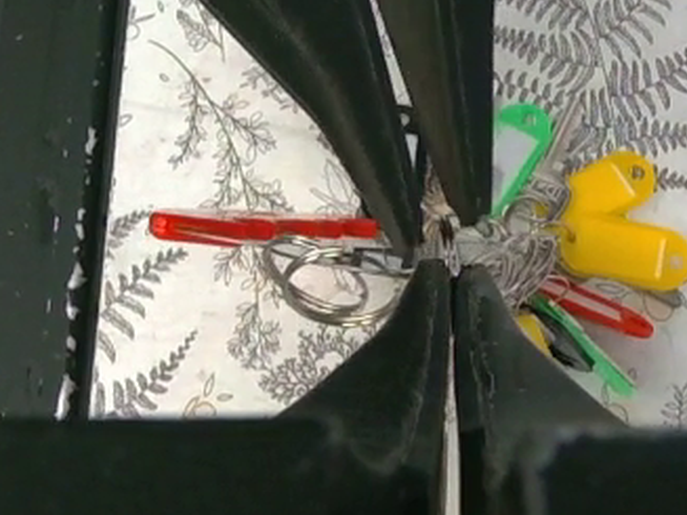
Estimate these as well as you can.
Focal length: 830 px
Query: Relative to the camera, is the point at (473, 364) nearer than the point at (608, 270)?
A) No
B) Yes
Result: B)
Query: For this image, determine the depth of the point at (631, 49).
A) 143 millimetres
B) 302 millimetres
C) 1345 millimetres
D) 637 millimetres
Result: B)
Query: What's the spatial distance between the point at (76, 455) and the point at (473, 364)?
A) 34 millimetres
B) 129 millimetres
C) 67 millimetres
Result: C)
